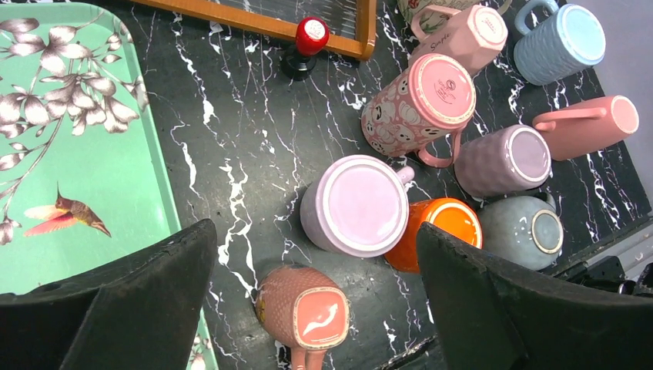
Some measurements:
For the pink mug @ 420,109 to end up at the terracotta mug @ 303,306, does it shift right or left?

left

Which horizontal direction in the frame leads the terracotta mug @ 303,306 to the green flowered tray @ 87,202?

left

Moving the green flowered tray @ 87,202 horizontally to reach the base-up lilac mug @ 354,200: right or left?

right

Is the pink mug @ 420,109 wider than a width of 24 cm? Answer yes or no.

no

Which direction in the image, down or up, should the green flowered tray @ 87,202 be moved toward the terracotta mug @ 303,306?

down

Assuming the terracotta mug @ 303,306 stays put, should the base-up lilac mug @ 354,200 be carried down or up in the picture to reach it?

down

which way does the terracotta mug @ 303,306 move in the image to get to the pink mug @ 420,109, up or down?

up

